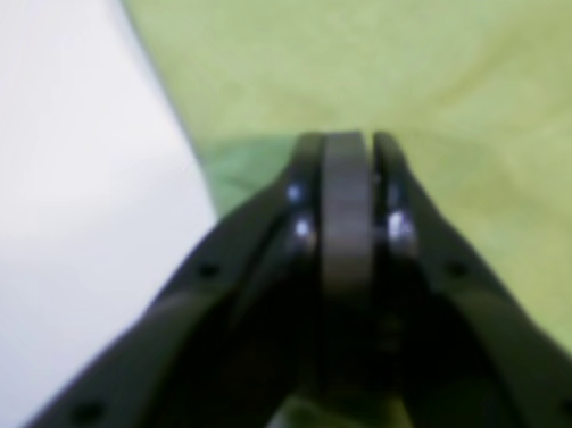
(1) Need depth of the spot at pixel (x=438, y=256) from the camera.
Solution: Its depth is about 8.6cm.
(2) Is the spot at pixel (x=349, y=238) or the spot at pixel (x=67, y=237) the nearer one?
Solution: The spot at pixel (x=349, y=238) is in front.
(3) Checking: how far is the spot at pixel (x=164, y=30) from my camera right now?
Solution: It's about 13.1cm away.
